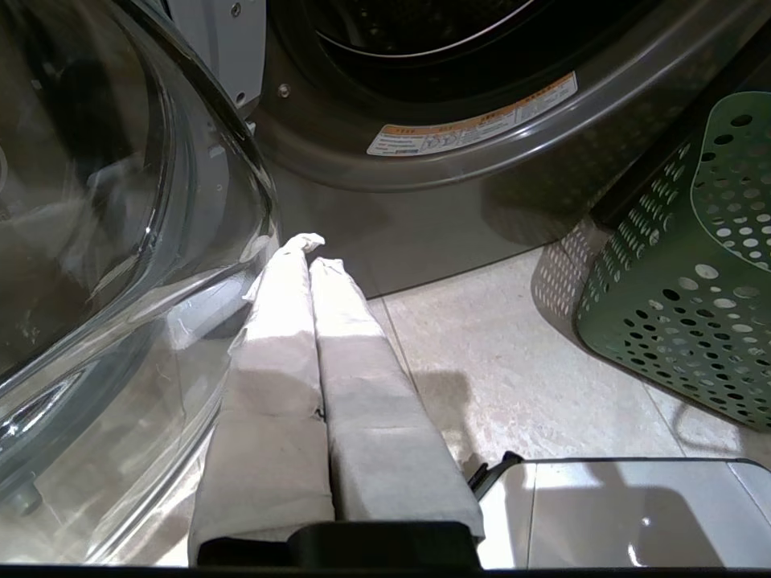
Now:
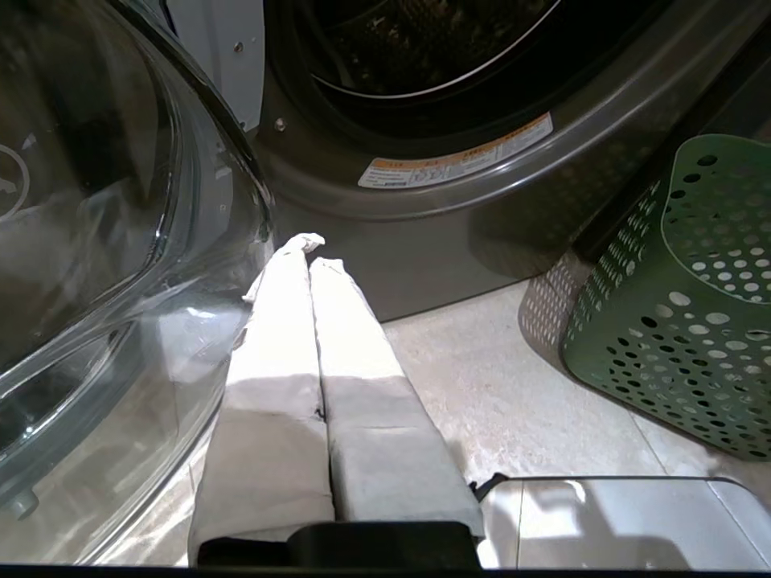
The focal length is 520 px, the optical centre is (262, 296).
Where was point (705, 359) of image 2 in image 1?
[728, 333]
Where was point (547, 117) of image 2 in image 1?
[572, 76]
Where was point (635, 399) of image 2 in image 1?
[650, 371]
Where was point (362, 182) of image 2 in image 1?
[371, 150]
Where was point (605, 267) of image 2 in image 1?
[625, 235]
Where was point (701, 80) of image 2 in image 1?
[745, 31]
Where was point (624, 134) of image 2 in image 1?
[654, 94]
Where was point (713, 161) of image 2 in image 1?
[748, 121]
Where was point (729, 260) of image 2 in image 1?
[757, 226]
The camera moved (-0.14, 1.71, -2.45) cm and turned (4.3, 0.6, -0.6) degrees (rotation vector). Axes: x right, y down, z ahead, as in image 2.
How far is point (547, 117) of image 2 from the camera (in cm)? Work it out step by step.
Same point in image 1: (572, 76)
Lens distortion: small
With the camera's turn undone = (572, 76) rotated by (-4.3, -0.6, 0.6) degrees = (558, 125)
Parallax in x = 558 - 547 = 11 px
Pixels from centre = 558 - 262 = 296 px
Depth = (focal length * move right - pixels from centre * move ahead) / parallax = (520 * (-0.14) - 296 * (-2.45)) / 11 = (-72.8 - (-725.2)) / 11 = 652.4 / 11 = 59.3 cm
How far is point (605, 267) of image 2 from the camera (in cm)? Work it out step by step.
Same point in image 1: (625, 235)
Lens distortion: small
With the camera's turn undone = (625, 235) rotated by (-4.3, -0.6, 0.6) degrees = (615, 278)
Parallax in y = 278 - 267 = 11 px
Pixels from centre = 278 - 296 = -18 px
Depth = (focal length * move down - pixels from centre * move ahead) / parallax = (520 * 1.71 - (-18) * (-2.45)) / 11 = (889.2 - 44.1) / 11 = 845.1 / 11 = 76.8 cm
